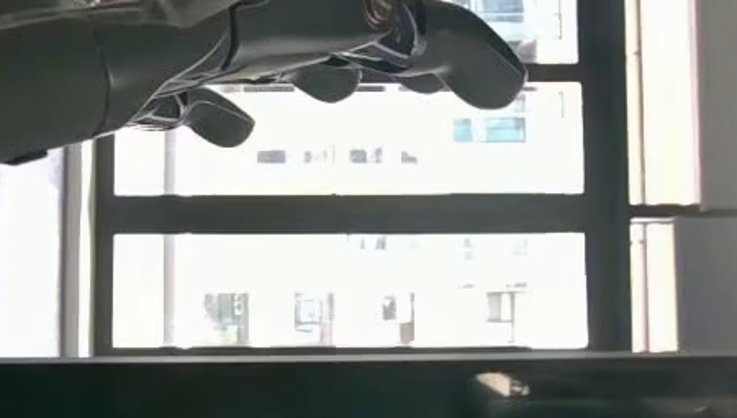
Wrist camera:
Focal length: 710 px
**Question:** Checking: how far is the surface at (431,384) from my camera right now?
**Answer:** ~35 centimetres

**Question:** From this vantage point, how far off is the surface at (479,387)?
**Answer:** ~35 centimetres

**Question:** How long would a straight line from the surface at (377,402) to the surface at (431,384) be?
**Answer:** ~3 centimetres

**Question:** What depth does the camera see the surface at (377,402) at?
**Answer:** ~35 centimetres

